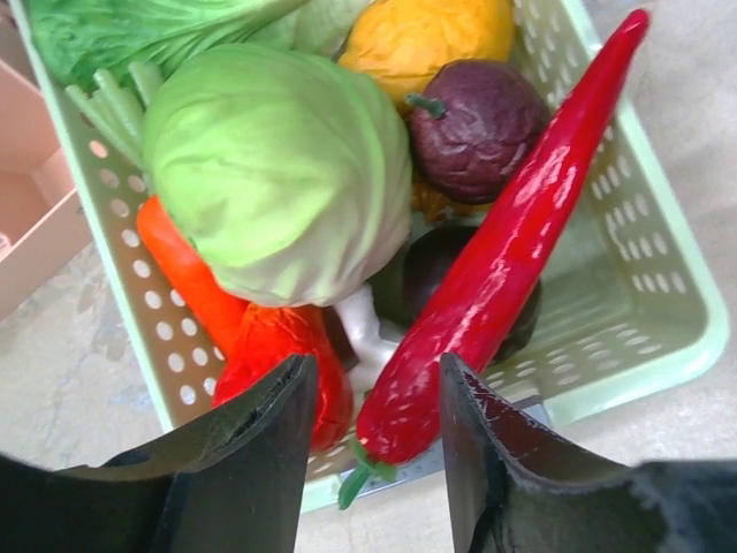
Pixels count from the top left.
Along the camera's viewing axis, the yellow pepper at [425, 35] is 205 mm out.
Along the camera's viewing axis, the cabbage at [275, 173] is 147 mm out.
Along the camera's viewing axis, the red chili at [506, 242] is 158 mm out.
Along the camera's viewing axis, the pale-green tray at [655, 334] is 176 mm out.
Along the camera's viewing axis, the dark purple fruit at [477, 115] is 173 mm out.
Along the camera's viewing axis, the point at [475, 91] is 174 mm out.
